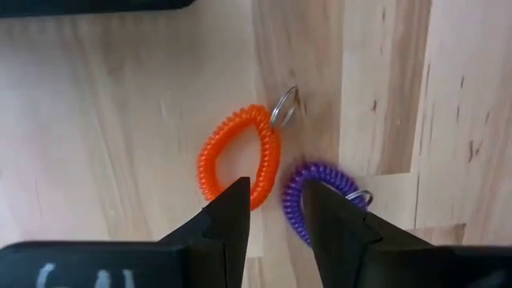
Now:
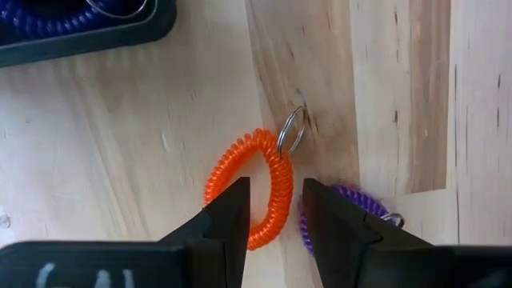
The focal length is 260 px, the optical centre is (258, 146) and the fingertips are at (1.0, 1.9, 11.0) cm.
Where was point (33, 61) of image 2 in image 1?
[35, 15]
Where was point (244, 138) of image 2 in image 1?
[239, 111]
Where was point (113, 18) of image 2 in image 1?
out of view
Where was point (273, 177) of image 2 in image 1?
[263, 149]
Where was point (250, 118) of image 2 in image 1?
[244, 92]
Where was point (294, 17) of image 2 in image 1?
[295, 5]
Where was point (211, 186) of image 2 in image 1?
[205, 154]
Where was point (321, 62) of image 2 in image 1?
[314, 49]
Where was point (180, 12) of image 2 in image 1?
out of view
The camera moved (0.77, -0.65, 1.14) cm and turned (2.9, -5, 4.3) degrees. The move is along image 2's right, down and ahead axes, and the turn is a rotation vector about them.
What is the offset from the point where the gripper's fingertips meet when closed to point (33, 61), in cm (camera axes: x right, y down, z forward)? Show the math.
Same point in image 1: (35, 15)
Lens distortion: small
Corrected for the turn = (35, 15) rotated by (-2.9, 5, -4.3) degrees = (68, 54)
Parallax in x = 68 - 33 = 35 px
Pixels from centre = 68 - 258 = -190 px
Depth = (focal length × move right - pixels from centre × move ahead) / parallax = (260 × 0.77 - (-190) × 1.14) / 35 = (200.2 - (-216.6)) / 35 = 416.8 / 35 = 11.9 cm
Right of the camera = (x - centre x) × depth / focal length = (33 - 258) × 11.9 / 260 = -10.3 cm
Down from the camera = (y - centre y) × depth / focal length = (61 - 146) × 11.9 / 260 = -3.9 cm
Offset = (right, down, depth) - fingertips = (-10.3, -3.9, 11.9) - (1.0, 1.9, 11.0) = (-11.3, -5.8, 0.9) cm
Would closing now pinch that exact spot? no
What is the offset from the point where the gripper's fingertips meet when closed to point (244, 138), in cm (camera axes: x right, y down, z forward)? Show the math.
Same point in image 1: (239, 111)
Lens distortion: small
Corrected for the turn = (239, 111) rotated by (-2.9, 5, -4.3) degrees = (260, 125)
Parallax in x = 260 - 244 = 16 px
Pixels from centre = 260 - 258 = 2 px
Depth = (focal length × move right - pixels from centre × move ahead) / parallax = (260 × 0.77 - 2 × 1.14) / 16 = (200.2 - 2.28) / 16 = 197.92 / 16 = 12.4 cm
Right of the camera = (x - centre x) × depth / focal length = (244 - 258) × 12.4 / 260 = -0.7 cm
Down from the camera = (y - centre y) × depth / focal length = (138 - 146) × 12.4 / 260 = -0.4 cm
Offset = (right, down, depth) - fingertips = (-0.7, -0.4, 12.4) - (1.0, 1.9, 11.0) = (-1.7, -2.3, 1.4) cm
Would closing now pinch that exact spot? no
